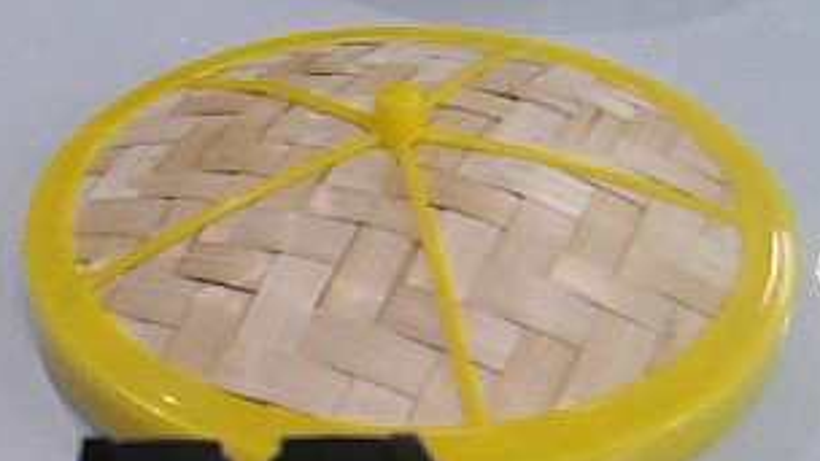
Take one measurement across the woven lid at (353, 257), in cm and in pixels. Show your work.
Physical span: about 21.0 cm
Endpoints: (29, 212), (785, 319)
Span in pixels = sqrt((785 - 29)^2 + (319 - 212)^2) = 764 px
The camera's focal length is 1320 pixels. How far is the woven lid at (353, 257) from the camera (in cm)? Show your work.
Distance from the camera = focal length * physical span / span in pixels = 1320 * 21.0 / 764 = 36.3 cm
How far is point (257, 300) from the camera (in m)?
0.340
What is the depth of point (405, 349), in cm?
32.5
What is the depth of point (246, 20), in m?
0.537
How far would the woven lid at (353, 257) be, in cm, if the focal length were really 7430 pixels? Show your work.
Distance from the camera = focal length * physical span / span in pixels = 7430 * 21.0 / 764 = 204.2 cm
